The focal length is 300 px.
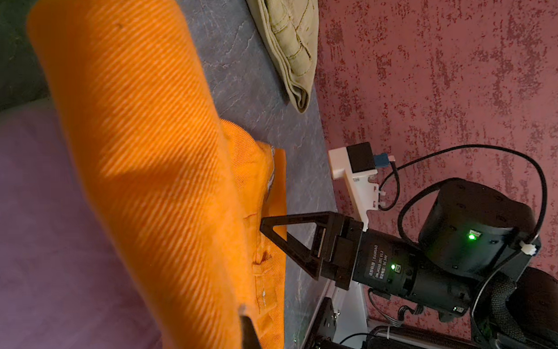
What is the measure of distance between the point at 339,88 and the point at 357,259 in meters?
0.393

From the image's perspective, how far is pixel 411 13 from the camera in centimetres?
54.5

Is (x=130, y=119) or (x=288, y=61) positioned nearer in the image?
(x=130, y=119)

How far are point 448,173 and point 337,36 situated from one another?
318 mm

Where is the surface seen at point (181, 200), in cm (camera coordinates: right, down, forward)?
(-2.4, 0.6, 7.1)

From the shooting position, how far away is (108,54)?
2.59 inches

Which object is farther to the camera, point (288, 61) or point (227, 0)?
point (288, 61)

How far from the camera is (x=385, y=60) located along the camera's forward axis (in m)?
0.588

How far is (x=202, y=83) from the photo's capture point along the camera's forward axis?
0.086 metres

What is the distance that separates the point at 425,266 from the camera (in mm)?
337

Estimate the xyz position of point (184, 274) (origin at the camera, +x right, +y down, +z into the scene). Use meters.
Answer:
(-0.021, 0.021, 0.066)

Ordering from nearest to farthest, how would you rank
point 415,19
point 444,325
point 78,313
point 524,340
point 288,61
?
point 78,313
point 524,340
point 288,61
point 415,19
point 444,325

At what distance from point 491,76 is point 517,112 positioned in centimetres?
6.8

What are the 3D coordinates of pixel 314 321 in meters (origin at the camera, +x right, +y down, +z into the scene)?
(0.054, 0.232, 0.543)

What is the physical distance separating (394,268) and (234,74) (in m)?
0.258

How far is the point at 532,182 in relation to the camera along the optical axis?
59.4 centimetres

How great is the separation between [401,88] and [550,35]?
19.0cm

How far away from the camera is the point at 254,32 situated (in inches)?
15.39

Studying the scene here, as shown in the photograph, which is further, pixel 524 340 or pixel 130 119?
pixel 524 340

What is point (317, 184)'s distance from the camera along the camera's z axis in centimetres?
57.8

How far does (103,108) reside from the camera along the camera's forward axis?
6.5 cm

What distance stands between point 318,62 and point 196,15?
0.382 meters

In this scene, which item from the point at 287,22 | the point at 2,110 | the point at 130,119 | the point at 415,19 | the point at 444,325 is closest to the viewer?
the point at 130,119
